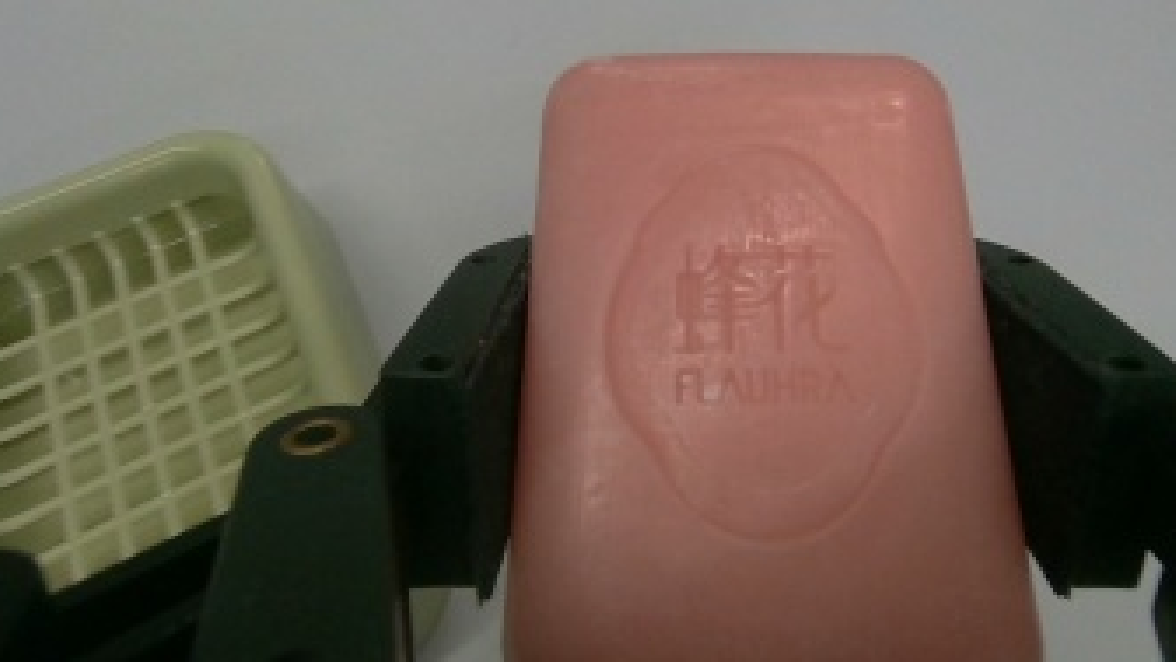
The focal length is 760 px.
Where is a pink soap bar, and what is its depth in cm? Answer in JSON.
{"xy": [768, 520], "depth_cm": 6.6}
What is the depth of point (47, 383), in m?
0.162
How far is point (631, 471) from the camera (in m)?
0.068
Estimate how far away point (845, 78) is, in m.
0.081
